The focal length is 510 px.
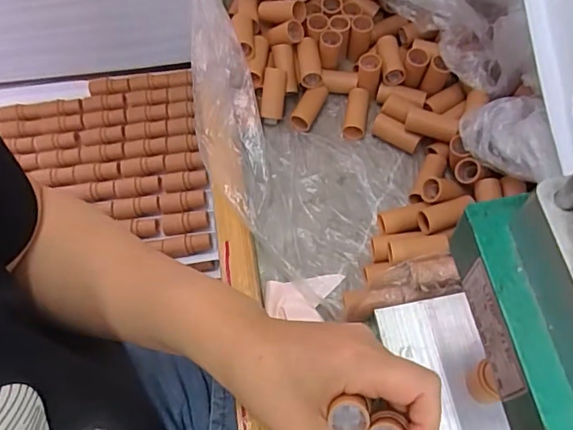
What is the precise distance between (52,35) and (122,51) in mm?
101

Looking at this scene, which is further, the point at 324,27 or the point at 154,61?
the point at 154,61

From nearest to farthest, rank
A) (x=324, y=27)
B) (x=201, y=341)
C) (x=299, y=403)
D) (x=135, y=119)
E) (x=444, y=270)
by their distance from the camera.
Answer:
(x=299, y=403) < (x=201, y=341) < (x=444, y=270) < (x=324, y=27) < (x=135, y=119)

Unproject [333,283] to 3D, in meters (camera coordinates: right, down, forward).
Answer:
(0.039, 0.057, 0.413)

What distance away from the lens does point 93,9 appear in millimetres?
756

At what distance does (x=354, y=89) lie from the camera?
1.578 ft

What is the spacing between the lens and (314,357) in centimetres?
26.4

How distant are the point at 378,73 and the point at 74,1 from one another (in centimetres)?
50.3

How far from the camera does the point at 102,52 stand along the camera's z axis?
2.739 ft

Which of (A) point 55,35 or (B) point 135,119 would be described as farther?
(A) point 55,35

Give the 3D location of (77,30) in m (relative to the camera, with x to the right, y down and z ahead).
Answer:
(-0.312, -0.277, 0.789)

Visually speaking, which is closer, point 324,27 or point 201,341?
point 201,341

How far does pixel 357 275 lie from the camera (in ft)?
1.377

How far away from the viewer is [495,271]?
0.179 m

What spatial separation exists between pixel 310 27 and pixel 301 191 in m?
0.161

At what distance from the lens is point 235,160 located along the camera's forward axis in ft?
1.428

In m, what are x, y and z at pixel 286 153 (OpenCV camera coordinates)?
(0.000, -0.057, 0.470)

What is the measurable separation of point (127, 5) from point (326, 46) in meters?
0.414

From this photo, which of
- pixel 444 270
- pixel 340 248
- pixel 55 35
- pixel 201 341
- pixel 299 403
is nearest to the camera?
pixel 299 403

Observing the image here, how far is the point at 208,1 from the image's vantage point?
0.416 m

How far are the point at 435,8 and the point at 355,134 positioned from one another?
5.00 inches

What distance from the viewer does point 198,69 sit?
40.7 cm

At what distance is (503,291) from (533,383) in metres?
0.032
